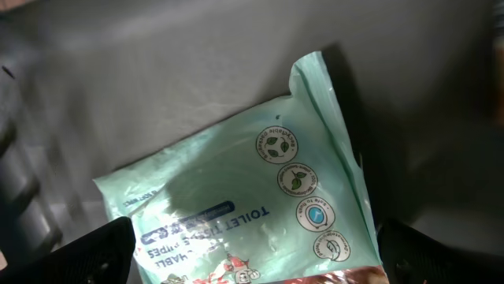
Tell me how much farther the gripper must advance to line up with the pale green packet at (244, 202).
0.9 cm
